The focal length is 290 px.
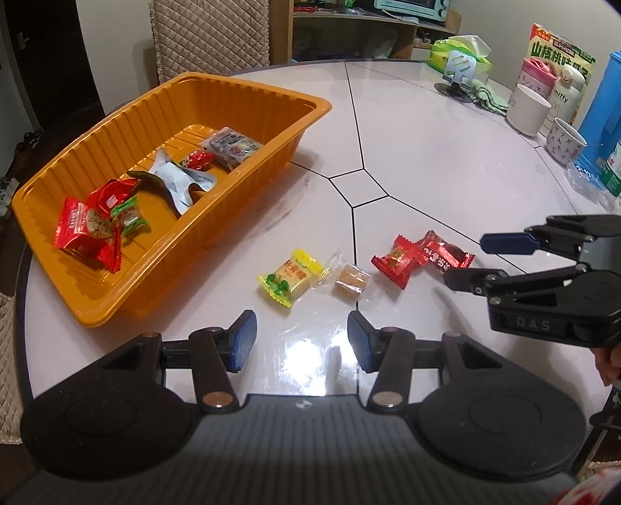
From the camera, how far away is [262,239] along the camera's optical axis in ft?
0.790

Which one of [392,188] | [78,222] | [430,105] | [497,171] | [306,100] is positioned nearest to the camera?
[78,222]

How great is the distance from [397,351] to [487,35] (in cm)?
150.4

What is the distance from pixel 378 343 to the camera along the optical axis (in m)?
0.101

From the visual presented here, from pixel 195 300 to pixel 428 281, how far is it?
0.188 m

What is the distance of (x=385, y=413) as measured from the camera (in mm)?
56

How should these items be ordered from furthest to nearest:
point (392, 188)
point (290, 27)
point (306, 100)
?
point (290, 27)
point (392, 188)
point (306, 100)

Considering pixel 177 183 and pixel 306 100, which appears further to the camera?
pixel 306 100

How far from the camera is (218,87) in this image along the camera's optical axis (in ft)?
0.979

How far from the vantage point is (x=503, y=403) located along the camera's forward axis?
1.90 inches

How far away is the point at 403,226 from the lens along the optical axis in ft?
0.848

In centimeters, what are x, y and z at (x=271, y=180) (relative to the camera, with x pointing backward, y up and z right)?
(-28.4, 6.5, -3.1)

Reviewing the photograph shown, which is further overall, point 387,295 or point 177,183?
point 177,183

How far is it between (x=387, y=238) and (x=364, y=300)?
6.6 cm

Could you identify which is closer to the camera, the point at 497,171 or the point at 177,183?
the point at 177,183

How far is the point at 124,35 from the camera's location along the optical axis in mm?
787

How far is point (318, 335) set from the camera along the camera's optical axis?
0.195m

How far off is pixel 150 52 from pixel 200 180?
1.169 meters

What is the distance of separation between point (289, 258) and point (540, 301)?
182 millimetres

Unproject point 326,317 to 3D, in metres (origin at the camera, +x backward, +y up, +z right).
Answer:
(-0.203, -0.051, 0.017)

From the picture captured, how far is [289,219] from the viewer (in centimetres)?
25.6

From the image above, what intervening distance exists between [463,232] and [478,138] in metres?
0.235

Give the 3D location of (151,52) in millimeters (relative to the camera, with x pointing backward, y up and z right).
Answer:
(-917, 833, -654)
